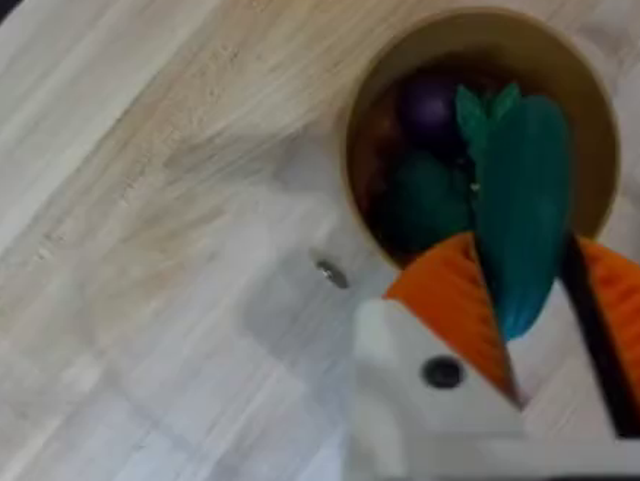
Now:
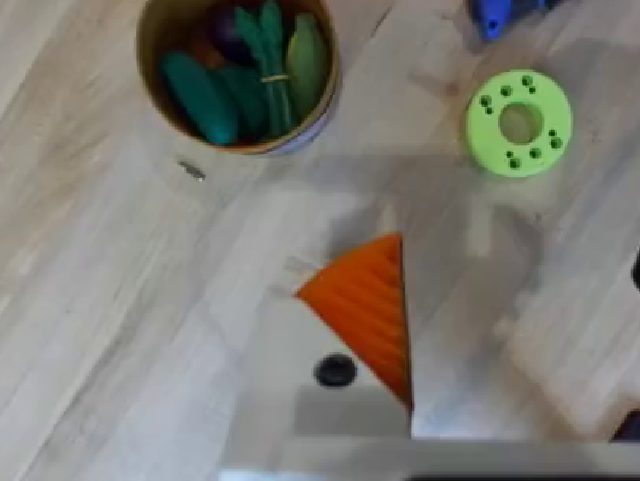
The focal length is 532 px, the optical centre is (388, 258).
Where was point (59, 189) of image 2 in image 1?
[145, 278]
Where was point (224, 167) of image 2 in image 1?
[375, 276]
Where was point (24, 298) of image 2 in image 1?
[75, 423]
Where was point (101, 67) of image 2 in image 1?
[226, 122]
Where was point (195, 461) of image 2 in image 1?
out of view
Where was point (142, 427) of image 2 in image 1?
out of view
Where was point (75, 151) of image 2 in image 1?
[175, 229]
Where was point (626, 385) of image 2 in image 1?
out of view
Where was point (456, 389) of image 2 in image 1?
out of view
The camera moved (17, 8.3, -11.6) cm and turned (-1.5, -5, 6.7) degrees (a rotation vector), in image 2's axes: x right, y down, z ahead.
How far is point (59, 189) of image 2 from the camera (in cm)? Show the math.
Same point in image 1: (145, 278)
Lens distortion: small
Corrected for the turn = (145, 278) rotated by (1.5, 5, -6.7) degrees = (202, 288)
Shift in x = 202 - 59 = 143 px
Pixels from centre = 202 - 388 = -186 px
Depth = (focal length * move right - pixels from centre * move ahead) / shift = (532 * 17 - (-186) * (-11.6)) / 143 = (9044 - 2157.6) / 143 = 6886.4 / 143 = 48.2 cm
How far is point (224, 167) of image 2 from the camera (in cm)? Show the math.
Same point in image 1: (375, 276)
Lens distortion: small
Corrected for the turn = (375, 276) rotated by (1.5, 5, -6.7) degrees = (423, 261)
Shift in x = 423 - 224 = 199 px
Pixels from centre = 423 - 388 = 35 px
Depth = (focal length * move right - pixels from centre * move ahead) / shift = (532 * 17 - 35 * (-11.6)) / 199 = (9044 - (-406)) / 199 = 9450 / 199 = 47.5 cm
